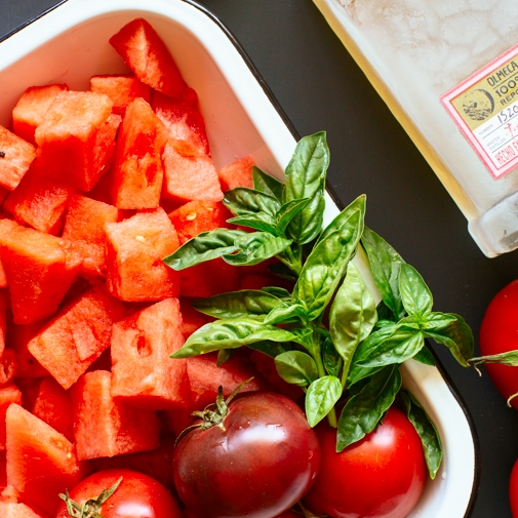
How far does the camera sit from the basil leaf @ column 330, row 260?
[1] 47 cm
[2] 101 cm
1
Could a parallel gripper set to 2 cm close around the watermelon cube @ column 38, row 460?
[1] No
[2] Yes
1
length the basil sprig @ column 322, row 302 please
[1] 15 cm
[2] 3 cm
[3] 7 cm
1
